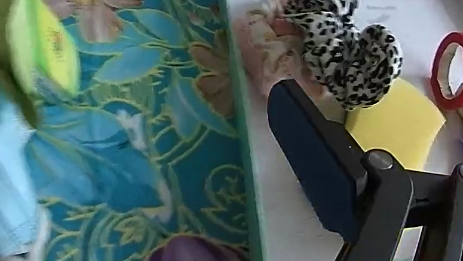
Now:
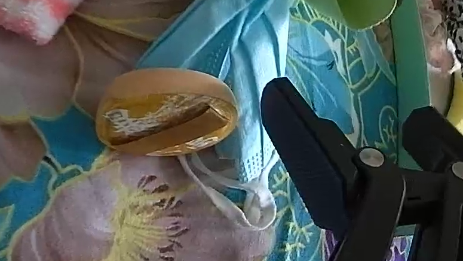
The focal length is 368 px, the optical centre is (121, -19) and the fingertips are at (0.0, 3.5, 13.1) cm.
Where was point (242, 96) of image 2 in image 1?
out of view
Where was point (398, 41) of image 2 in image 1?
[234, 91]
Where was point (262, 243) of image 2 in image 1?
out of view
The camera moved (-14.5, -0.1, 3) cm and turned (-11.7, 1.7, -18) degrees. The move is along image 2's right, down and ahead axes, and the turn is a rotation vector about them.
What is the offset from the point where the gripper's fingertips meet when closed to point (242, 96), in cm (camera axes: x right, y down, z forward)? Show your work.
Same point in image 1: out of view, so can't triangulate
Depth ≈ 12.8 cm
Right of the camera ≈ 4.6 cm
Down from the camera ≈ 4.3 cm
From the fingertips = (right, down, depth) − fingertips = (4.6, 4.3, 12.8) − (0.0, 3.5, 13.1) = (4.6, 0.8, -0.3) cm
Would the fingertips close on that exact spot? maybe
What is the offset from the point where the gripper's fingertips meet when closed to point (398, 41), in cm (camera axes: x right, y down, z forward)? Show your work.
Same point in image 1: (234, 91)
Lens distortion: too large to triangulate
Depth ≈ 19.9 cm
Right of the camera ≈ 19.2 cm
Down from the camera ≈ 4.2 cm
From the fingertips = (right, down, depth) − fingertips = (19.2, 4.2, 19.9) − (0.0, 3.5, 13.1) = (19.2, 0.7, 6.8) cm
Would the fingertips close on that exact spot? no
